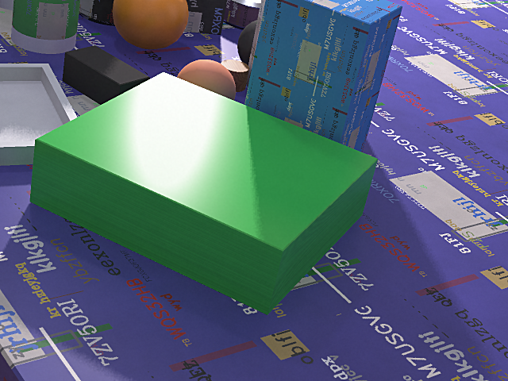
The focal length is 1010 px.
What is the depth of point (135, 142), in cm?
76.0
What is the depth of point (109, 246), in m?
0.735
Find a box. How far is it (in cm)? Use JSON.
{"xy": [204, 186], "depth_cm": 72.3}
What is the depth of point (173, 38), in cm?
103.2
